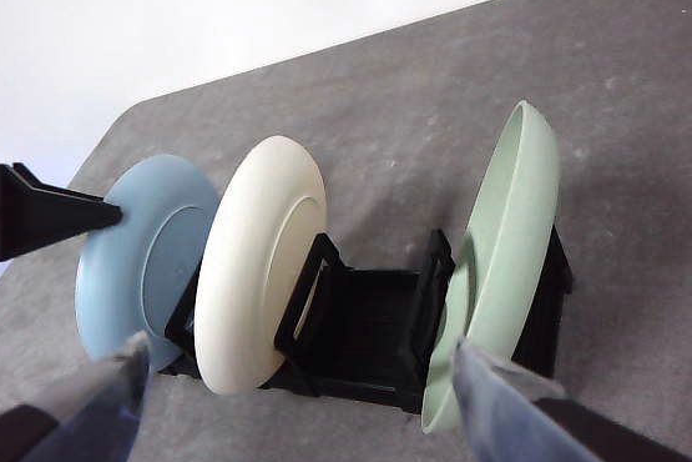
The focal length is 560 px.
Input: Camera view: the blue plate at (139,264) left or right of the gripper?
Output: left
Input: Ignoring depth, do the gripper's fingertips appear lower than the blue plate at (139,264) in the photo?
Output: yes
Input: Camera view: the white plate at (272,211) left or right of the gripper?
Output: left
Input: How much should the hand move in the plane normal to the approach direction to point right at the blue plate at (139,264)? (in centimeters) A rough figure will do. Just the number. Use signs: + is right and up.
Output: (-13, -11)
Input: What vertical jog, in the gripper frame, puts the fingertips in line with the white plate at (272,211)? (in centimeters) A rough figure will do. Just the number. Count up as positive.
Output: -4
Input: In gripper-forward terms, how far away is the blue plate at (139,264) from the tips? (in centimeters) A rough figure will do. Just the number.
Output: 31
